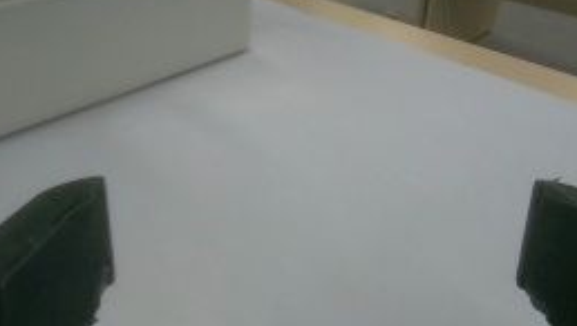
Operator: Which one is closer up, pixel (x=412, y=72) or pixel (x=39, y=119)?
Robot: It looks like pixel (x=39, y=119) is nearer.
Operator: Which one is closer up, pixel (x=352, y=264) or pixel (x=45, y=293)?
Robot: It looks like pixel (x=45, y=293) is nearer.
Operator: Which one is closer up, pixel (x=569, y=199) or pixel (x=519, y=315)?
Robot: It looks like pixel (x=569, y=199) is nearer.
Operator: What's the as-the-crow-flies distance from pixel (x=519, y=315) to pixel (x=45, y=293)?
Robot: Roughly 8.8 in.
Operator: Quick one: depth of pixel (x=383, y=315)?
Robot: Around 9.1 in.
